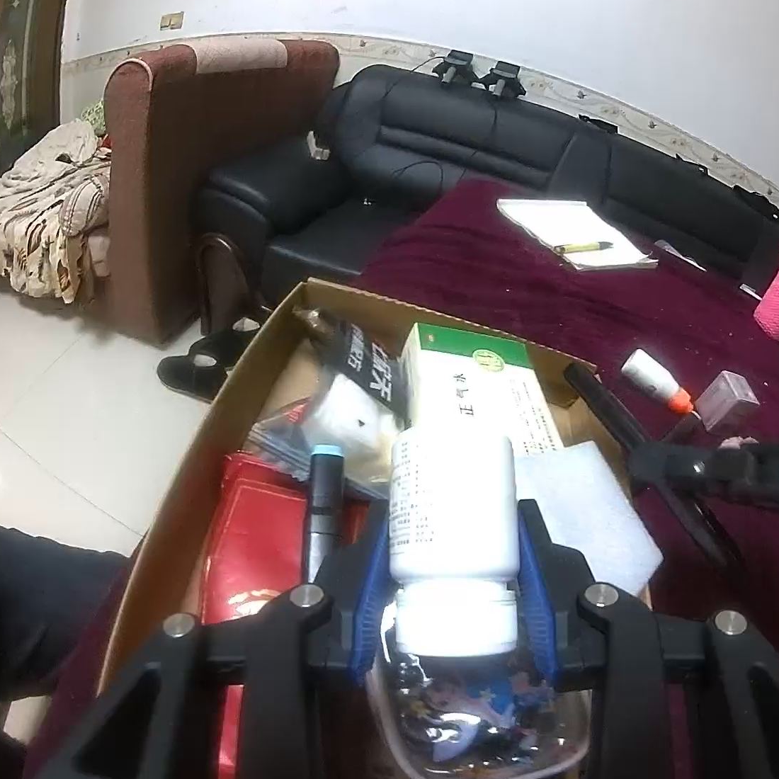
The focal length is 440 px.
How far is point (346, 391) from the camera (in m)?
0.177
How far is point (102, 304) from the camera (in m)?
1.059
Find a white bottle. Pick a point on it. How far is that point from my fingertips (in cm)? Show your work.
Where the fingertips would meet: at (454, 511), depth ≈ 13.1 cm
White bottle: at (453, 513), depth ≈ 10.1 cm
Forward = object depth − fingertip depth = 10.1 − 13.1 = -3.0 cm
Right of the fingertips ≈ 0.0 cm
Down from the fingertips ≈ -0.8 cm
Distance = √(forward² + right² + down²) = √((-3.0)² + 0.0² + (-0.8)²) = 3.1 cm
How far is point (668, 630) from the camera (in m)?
0.070
